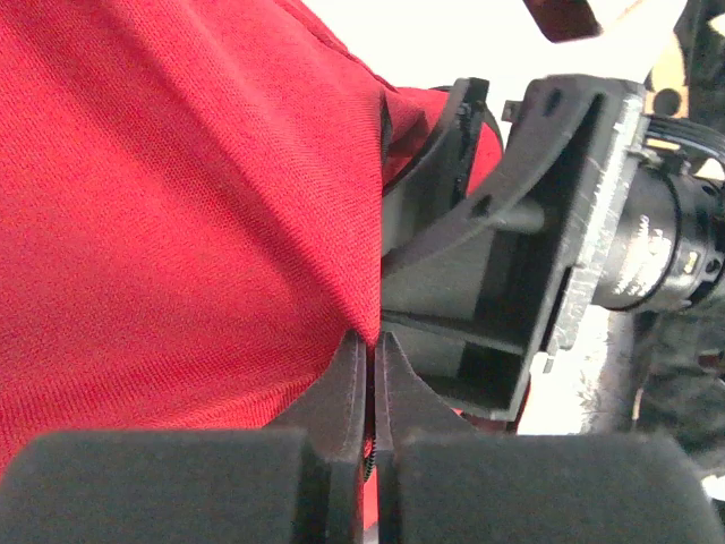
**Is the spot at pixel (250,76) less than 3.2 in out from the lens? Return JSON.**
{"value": false}

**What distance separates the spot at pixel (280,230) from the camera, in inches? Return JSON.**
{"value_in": 5.5}

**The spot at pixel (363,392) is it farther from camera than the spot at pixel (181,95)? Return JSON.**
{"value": false}

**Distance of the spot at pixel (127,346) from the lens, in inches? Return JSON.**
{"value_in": 5.8}

